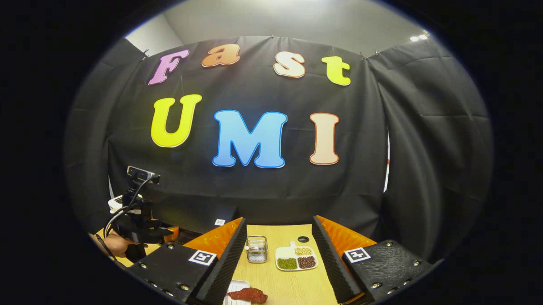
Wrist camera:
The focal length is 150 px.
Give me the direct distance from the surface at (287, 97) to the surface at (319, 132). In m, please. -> 0.242
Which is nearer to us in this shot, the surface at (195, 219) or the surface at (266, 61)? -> surface at (195, 219)
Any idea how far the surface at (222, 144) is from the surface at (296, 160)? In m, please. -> 0.345
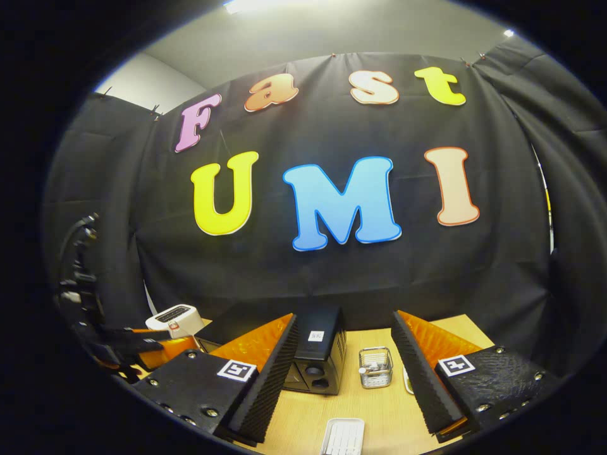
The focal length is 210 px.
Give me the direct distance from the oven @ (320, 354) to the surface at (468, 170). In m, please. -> 0.692
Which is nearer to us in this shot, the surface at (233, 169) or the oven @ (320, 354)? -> oven @ (320, 354)
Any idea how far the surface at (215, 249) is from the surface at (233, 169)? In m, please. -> 0.327
